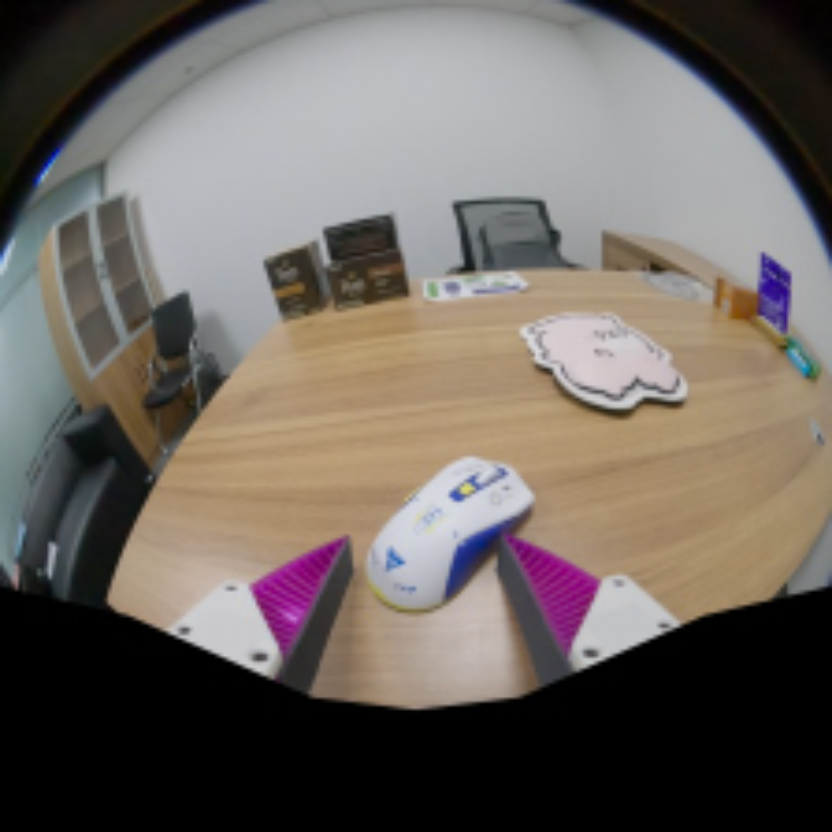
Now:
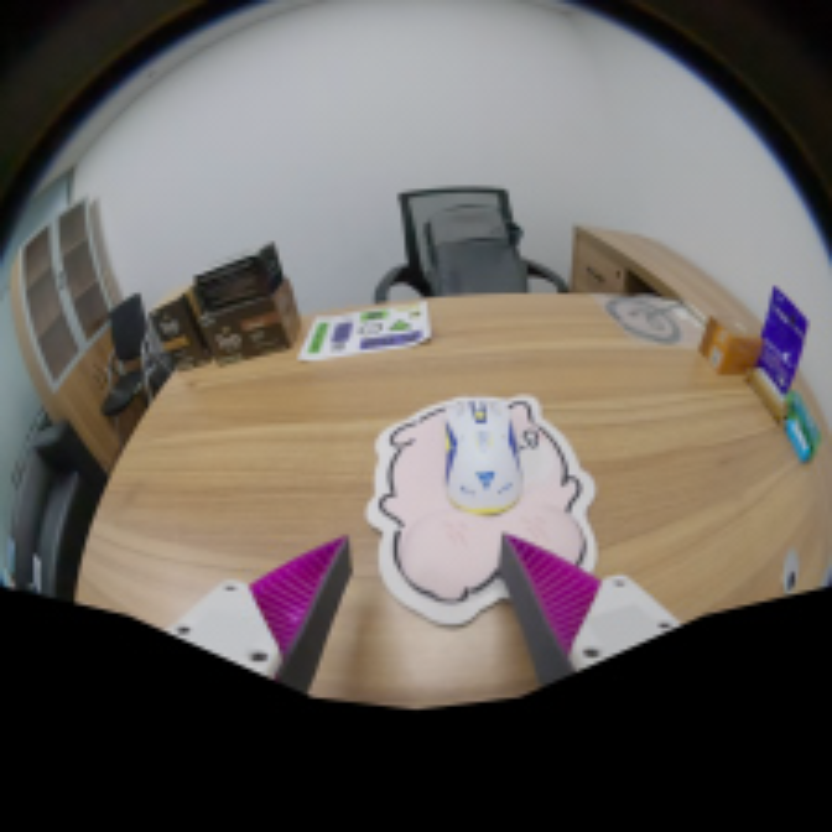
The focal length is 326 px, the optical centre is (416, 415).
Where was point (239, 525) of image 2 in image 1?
[418, 386]
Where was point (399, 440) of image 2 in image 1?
[537, 330]
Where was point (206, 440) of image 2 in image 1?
[350, 348]
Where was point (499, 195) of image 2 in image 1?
[538, 205]
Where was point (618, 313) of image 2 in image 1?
[652, 282]
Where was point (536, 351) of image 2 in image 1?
[605, 296]
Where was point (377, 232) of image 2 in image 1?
[426, 240]
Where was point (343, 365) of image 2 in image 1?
[463, 305]
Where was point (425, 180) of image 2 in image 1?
[469, 193]
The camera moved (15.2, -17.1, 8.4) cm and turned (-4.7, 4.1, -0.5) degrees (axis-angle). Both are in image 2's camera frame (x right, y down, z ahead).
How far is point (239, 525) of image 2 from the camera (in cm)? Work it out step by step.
In image 1: (418, 386)
Lens distortion: too large to triangulate
Depth ≈ 27.4 cm
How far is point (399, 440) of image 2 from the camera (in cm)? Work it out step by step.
In image 1: (537, 330)
Lens distortion: too large to triangulate
Depth ≈ 32.7 cm
